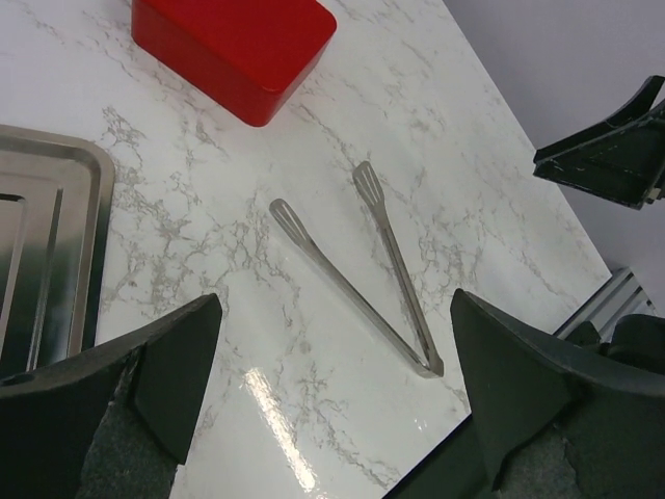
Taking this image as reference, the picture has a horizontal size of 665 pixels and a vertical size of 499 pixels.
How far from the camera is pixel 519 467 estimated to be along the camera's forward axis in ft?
0.309

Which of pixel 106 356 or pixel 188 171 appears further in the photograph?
pixel 188 171

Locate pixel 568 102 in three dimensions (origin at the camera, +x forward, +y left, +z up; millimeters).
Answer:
(739, -422, 272)

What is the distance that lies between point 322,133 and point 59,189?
0.998 feet

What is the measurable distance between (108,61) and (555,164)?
1.505 ft

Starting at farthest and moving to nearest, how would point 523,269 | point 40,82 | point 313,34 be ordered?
1. point 523,269
2. point 313,34
3. point 40,82

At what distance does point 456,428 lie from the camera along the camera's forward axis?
47.6 cm

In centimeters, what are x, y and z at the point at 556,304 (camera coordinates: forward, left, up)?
(63.2, -34.0, -8.3)

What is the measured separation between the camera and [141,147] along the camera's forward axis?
419 mm

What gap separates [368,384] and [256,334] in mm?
135

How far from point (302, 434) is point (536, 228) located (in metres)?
0.511

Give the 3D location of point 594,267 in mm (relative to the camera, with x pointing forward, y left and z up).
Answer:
(716, -455, -30)

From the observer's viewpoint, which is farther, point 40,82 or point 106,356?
point 40,82

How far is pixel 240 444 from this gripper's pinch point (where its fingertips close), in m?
0.279

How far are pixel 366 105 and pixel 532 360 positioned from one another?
0.558 metres

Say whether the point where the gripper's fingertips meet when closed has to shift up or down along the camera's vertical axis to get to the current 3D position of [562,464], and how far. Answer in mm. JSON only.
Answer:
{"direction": "down", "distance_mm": 22}

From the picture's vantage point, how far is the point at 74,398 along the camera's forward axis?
0.220ft

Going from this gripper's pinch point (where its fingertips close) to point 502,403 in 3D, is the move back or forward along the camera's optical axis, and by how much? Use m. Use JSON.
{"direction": "back", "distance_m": 0.046}

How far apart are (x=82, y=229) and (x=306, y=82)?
0.340 m

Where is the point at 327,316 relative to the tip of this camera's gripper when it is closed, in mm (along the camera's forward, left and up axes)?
(299, 10, -54)

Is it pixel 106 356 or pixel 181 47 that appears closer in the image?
pixel 106 356

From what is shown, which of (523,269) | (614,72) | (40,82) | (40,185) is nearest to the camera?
(40,185)

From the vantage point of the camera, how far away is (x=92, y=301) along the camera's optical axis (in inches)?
13.60

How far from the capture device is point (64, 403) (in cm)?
6.5

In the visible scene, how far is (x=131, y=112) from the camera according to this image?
42.7 cm

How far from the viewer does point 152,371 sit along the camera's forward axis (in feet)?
0.311

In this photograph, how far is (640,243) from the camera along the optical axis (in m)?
0.732
